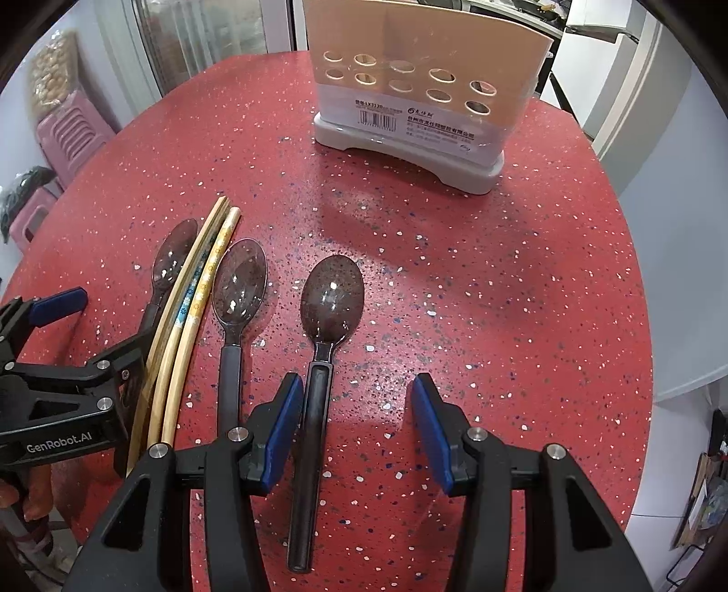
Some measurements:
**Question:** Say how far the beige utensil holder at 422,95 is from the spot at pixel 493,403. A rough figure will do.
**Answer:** Close to 0.18 m.

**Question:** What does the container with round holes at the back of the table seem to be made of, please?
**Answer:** It seems to be made of plastic.

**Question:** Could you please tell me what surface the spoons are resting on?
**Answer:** A red speckled tabletop.

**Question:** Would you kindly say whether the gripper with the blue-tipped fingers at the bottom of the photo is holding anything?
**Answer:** No, its fingers are open and it doesn't appear to be holding anything.

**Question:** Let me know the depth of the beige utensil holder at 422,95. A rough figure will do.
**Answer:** Close to 0.13 m.

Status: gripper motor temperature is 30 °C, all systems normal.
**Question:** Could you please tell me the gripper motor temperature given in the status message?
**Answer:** The gripper motor temperature is 30 °C.

